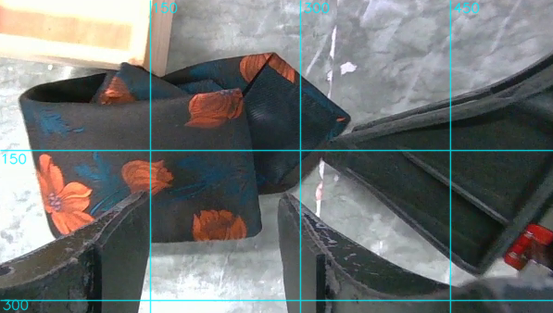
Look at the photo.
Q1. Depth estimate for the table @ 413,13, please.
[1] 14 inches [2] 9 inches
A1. [2]

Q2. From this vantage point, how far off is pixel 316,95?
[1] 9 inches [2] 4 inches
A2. [1]

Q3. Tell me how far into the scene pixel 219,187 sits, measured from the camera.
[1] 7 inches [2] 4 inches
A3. [1]

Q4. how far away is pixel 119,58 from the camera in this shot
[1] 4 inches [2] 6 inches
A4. [2]

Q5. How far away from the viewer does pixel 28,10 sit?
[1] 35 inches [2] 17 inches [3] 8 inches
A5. [3]

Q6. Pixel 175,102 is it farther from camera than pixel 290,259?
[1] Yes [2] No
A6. [1]

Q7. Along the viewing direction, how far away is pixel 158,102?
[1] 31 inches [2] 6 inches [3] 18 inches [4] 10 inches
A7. [2]

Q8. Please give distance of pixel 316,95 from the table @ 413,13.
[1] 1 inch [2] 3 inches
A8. [2]

